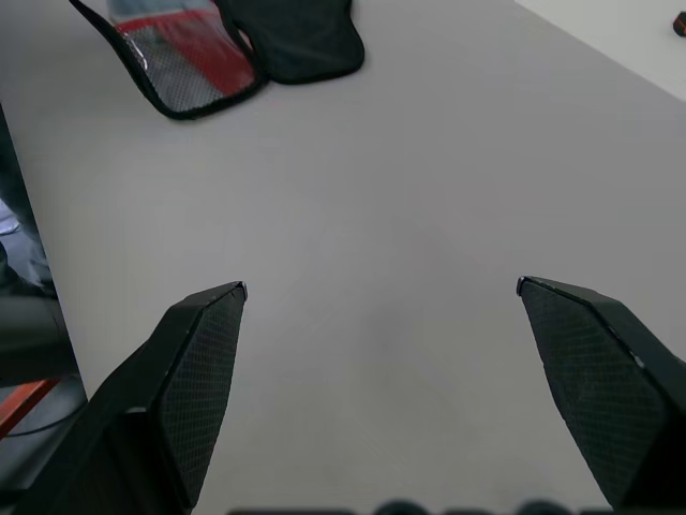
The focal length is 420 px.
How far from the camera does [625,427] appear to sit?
0.216 feet

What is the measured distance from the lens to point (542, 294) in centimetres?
9.5

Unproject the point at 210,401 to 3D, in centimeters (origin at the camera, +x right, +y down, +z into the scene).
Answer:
(-2.3, 2.7, 7.8)

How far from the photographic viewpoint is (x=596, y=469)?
0.074m

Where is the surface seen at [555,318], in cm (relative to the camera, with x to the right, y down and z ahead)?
(4.6, 1.3, 8.9)

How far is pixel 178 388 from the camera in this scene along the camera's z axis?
2.52 inches

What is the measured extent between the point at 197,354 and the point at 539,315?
0.244 feet

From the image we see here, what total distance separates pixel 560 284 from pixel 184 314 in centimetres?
7.9

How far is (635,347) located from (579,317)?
1.3cm

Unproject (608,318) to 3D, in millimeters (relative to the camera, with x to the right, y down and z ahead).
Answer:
(47, 11, 73)

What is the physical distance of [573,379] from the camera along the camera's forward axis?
0.081 m

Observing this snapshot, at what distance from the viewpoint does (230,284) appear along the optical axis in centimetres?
10.1

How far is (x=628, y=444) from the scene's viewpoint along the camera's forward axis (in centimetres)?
6.5

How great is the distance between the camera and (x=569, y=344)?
0.272 feet

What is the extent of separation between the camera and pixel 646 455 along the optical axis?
6.2 centimetres
